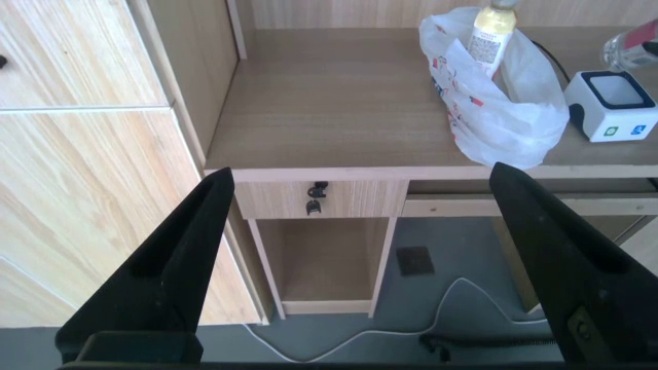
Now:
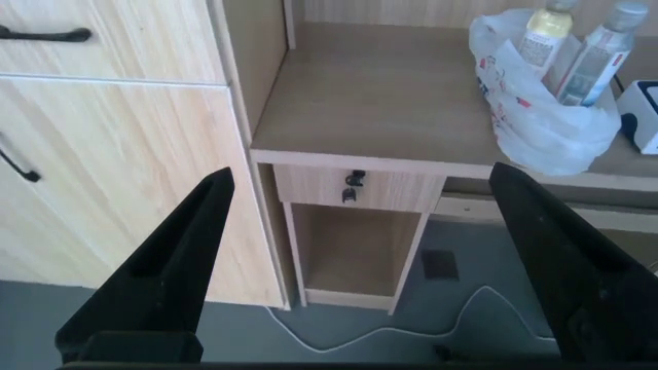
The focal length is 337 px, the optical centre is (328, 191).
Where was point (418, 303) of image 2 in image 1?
[397, 302]
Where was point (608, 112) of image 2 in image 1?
[556, 107]
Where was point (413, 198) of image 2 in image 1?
[379, 204]
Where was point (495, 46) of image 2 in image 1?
[445, 46]
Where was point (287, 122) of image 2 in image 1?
[242, 137]
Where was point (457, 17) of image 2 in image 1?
[407, 17]
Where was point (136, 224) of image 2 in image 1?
[91, 257]
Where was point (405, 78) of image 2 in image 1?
[361, 82]
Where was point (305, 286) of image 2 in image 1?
[282, 299]
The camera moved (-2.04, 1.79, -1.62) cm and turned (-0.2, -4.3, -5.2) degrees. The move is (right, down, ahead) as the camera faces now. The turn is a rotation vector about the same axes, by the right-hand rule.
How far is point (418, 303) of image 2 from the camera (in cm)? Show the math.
In image 1: (397, 302)
Lens distortion: small
With the camera's turn undone = (397, 302) rotated by (0.2, 4.3, 5.2) degrees = (413, 310)
Parallax in y = 310 - 303 = 7 px, too small to triangulate
Estimated depth ≈ 110.4 cm
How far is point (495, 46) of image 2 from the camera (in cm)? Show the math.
In image 1: (445, 46)
Lens distortion: small
With the camera's turn undone = (445, 46) rotated by (0.2, 4.3, 5.2) degrees = (488, 53)
Parallax in x = 488 - 495 = -7 px, too small to triangulate
Estimated depth ≈ 50.3 cm
